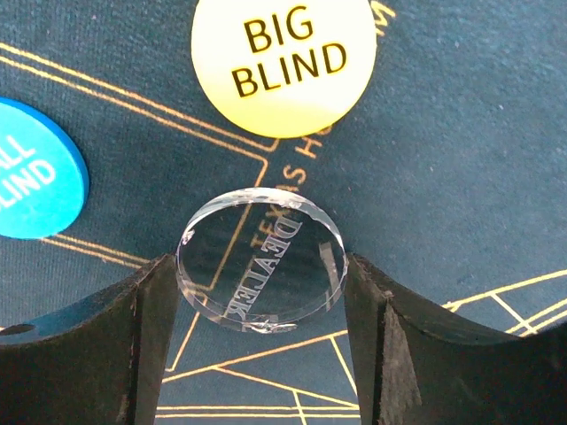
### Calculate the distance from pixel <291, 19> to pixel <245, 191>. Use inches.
2.3 inches

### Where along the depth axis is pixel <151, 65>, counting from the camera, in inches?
4.5 inches

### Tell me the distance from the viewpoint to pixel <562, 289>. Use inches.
6.4 inches

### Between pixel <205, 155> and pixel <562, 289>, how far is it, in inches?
6.2 inches

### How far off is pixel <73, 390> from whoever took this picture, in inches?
2.7 inches

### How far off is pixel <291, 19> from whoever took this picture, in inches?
4.0 inches

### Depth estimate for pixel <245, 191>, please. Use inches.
5.4 inches

